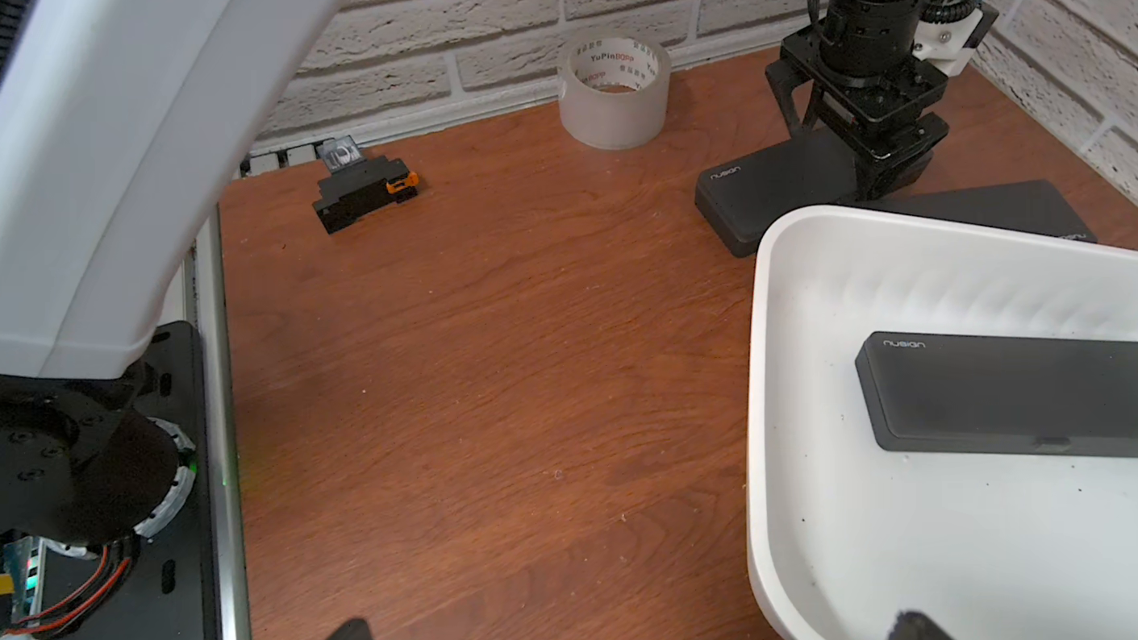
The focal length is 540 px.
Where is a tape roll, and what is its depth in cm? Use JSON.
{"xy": [612, 73], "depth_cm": 50.2}
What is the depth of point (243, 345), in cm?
35.4
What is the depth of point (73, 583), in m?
0.27
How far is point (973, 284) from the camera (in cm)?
36.7
